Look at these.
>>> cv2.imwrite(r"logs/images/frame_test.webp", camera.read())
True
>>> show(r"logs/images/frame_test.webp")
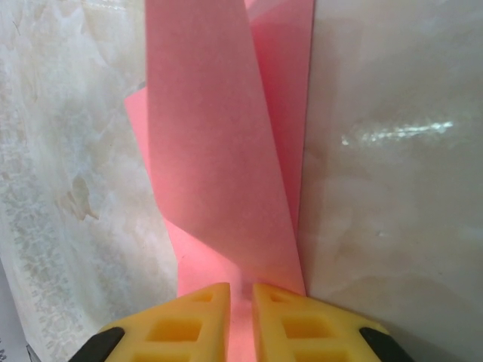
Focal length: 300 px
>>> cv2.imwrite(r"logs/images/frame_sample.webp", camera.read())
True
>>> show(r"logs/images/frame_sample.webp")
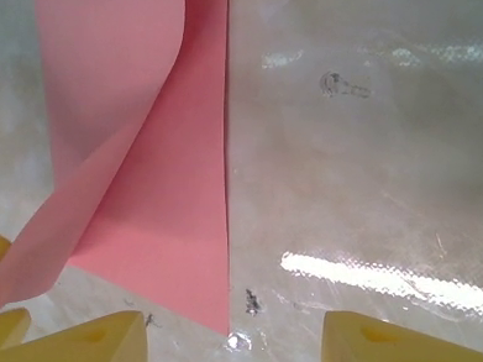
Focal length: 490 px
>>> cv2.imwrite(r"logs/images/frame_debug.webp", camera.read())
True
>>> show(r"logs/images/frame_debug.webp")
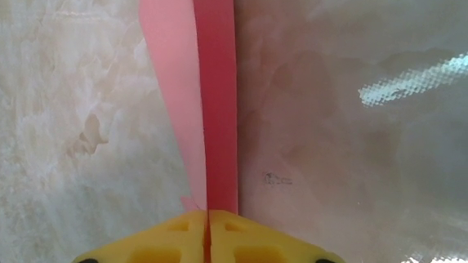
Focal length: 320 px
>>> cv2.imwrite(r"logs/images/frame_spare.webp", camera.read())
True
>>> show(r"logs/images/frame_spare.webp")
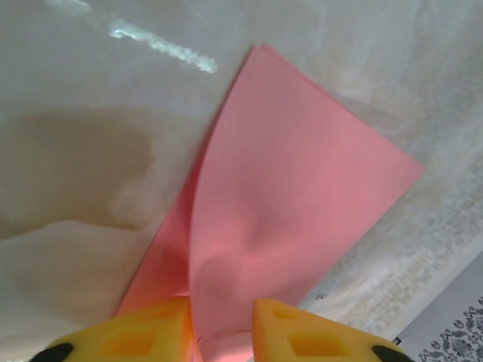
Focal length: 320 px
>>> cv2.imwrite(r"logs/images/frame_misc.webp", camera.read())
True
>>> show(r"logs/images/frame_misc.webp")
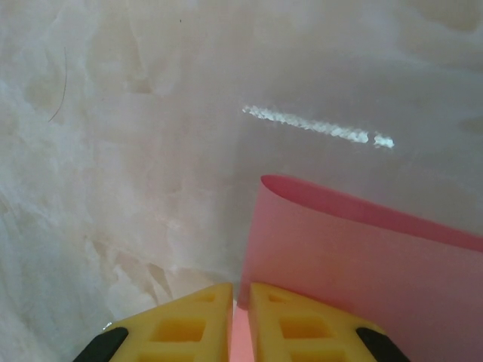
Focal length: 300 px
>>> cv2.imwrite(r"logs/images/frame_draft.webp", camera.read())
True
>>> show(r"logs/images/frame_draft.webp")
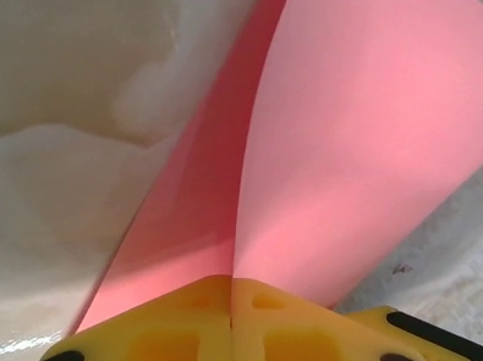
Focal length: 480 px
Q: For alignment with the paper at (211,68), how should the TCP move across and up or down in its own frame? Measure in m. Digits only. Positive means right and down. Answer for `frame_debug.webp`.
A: 0.001, -0.024
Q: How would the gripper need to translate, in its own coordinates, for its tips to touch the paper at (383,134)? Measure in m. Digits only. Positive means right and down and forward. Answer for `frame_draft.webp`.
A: 0.034, -0.023, 0.028
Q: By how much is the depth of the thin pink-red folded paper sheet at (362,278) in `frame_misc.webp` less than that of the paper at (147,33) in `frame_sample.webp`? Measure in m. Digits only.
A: 0.094
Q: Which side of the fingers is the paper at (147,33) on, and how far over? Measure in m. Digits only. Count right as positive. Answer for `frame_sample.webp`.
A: -0.030
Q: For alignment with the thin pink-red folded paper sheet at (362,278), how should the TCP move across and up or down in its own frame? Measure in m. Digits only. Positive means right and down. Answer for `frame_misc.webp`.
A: 0.030, -0.019
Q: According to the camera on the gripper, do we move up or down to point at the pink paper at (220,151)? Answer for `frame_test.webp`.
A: up
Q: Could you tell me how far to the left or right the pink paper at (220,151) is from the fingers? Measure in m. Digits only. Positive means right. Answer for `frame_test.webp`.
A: -0.006
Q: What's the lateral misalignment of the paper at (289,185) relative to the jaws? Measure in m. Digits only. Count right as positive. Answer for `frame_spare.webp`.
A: 0.020
